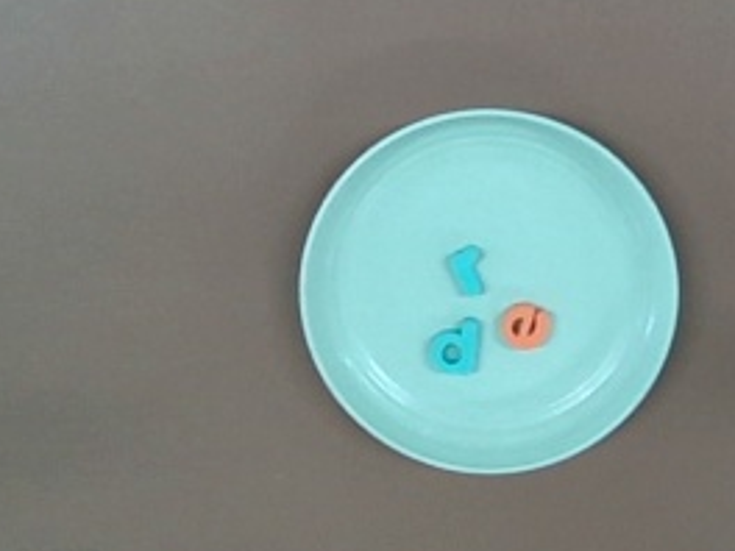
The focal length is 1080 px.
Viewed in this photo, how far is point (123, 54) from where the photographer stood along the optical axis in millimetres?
580

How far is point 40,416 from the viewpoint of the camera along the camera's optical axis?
2.103 feet

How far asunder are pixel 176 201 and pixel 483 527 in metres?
0.251

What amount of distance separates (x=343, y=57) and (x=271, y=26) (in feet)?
0.134

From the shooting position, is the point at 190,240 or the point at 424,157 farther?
the point at 190,240

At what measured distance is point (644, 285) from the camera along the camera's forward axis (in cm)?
56.4

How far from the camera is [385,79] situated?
0.565 meters

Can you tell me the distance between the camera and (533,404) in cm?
59.6

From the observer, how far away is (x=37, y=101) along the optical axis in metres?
0.593

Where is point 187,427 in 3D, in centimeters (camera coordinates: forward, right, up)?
(63.2, -9.9, -8.4)

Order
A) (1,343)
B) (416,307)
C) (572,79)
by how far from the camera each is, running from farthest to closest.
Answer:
1. (1,343)
2. (416,307)
3. (572,79)

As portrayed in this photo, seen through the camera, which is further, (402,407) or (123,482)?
(123,482)

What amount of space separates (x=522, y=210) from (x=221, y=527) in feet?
0.835

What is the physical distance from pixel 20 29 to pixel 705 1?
0.360 meters

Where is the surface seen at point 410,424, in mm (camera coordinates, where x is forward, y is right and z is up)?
(602, 25, -81)

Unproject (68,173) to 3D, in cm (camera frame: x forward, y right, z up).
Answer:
(60.2, -16.0, 5.6)

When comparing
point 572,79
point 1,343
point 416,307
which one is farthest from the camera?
point 1,343

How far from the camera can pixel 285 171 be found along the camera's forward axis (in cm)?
58.6

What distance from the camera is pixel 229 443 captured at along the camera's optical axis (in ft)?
2.070

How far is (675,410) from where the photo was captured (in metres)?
0.591

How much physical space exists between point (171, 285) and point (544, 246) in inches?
8.10

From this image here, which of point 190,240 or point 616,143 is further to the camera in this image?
point 190,240

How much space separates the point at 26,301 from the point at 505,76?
0.960ft
